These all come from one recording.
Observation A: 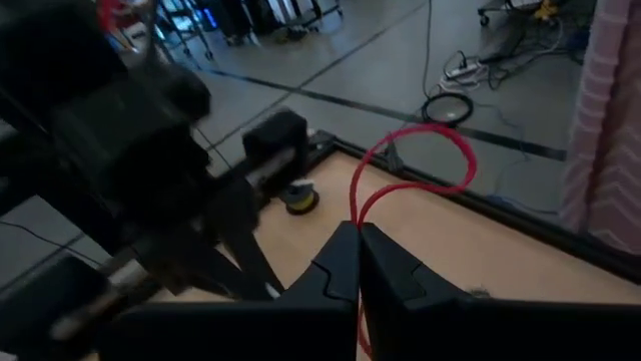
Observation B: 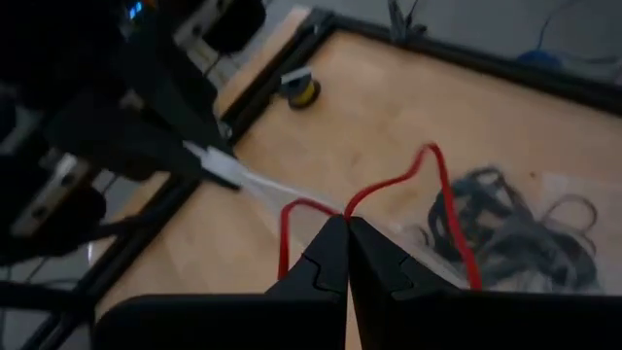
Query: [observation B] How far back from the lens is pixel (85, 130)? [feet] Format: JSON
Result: {"result_ft": 0.4}
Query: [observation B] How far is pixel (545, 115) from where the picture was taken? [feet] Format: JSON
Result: {"result_ft": 1.1}
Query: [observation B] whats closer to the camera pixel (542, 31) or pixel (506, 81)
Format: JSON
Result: {"result": "pixel (506, 81)"}
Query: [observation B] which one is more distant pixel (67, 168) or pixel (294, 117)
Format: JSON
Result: {"result": "pixel (294, 117)"}
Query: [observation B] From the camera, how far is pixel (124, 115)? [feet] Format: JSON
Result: {"result_ft": 0.5}
